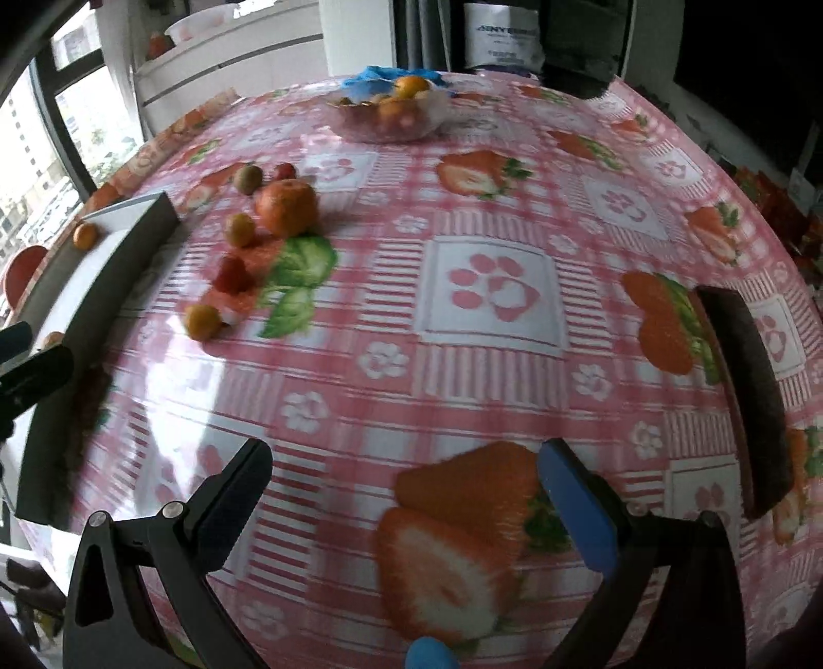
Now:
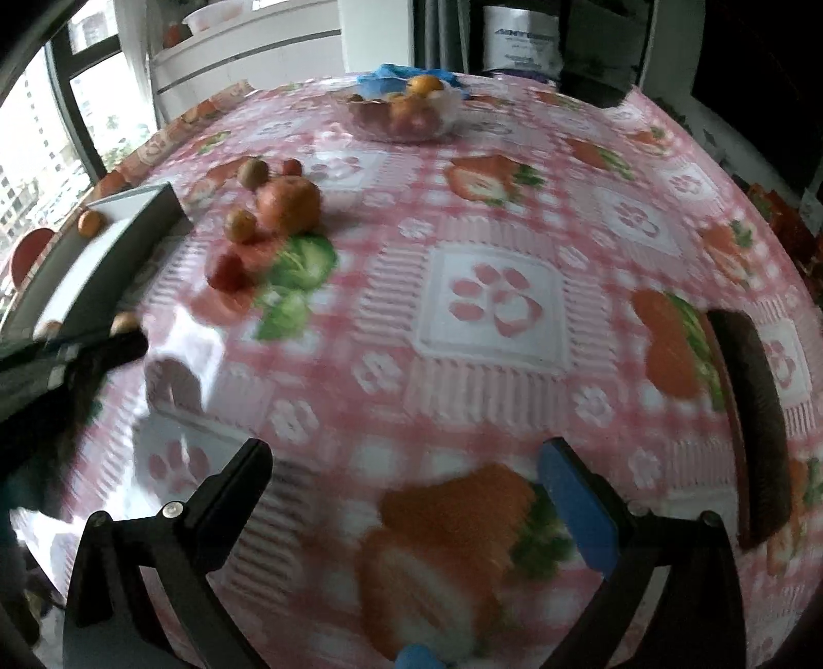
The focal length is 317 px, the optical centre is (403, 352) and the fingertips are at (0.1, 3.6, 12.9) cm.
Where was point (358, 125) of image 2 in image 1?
[348, 127]
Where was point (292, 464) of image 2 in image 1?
[305, 454]
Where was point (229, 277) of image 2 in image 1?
[231, 280]
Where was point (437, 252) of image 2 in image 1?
[433, 245]
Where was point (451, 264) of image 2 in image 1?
[447, 256]
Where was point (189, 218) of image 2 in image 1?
[186, 226]
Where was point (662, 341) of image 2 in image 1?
[654, 320]
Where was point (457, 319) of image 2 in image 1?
[457, 307]
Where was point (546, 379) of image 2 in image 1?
[545, 359]
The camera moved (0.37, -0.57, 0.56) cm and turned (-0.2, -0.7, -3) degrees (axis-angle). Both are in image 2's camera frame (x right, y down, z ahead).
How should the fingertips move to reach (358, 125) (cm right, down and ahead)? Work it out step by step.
In image 1: (348, 127)
Lens distortion: too large to triangulate
Depth ≈ 22.7 cm
Right of the camera ≈ -4.0 cm
Down from the camera ≈ -20.1 cm
From the fingertips = (right, down, depth) − fingertips = (-4.0, -20.1, 22.7) − (0.1, 3.6, 12.9) = (-4.1, -23.7, 9.8) cm
If I closed now, would that point be between the fingertips? no
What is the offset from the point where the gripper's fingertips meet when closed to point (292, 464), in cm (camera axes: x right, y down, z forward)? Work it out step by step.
In image 1: (305, 454)
Lens distortion: too large to triangulate
Depth ≈ 11.5 cm
Right of the camera ≈ -4.4 cm
Down from the camera ≈ 4.5 cm
From the fingertips = (right, down, depth) − fingertips = (-4.4, 4.5, 11.5) − (0.1, 3.6, 12.9) = (-4.5, 0.9, -1.4) cm
If I closed now, would that point be between the fingertips? maybe
